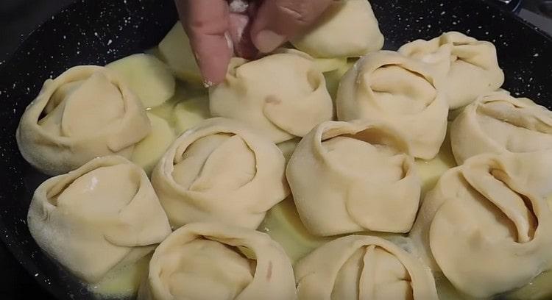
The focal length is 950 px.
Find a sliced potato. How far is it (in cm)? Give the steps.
Position in the image: (146, 78)
Endpoints: (118, 59), (171, 96)
Size in the image = √((171 − 118)² + (96 − 59)²) = 65 px
Actual size ≈ 3.4 cm
Distance = focal length × actual size ÷ size in the image = 950 × 3.4 ÷ 65 = 49.7 cm
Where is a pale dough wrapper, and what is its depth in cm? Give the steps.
Position in the image: (98, 218)
Endpoints: (29, 228), (161, 207)
Size in the image = √((161 − 29)² + (228 − 207)²) = 134 px
Actual size ≈ 5.9 cm
Distance = focal length × actual size ÷ size in the image = 950 × 5.9 ÷ 134 = 41.8 cm
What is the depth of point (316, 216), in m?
0.439
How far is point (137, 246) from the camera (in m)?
0.428
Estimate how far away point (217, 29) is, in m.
0.455
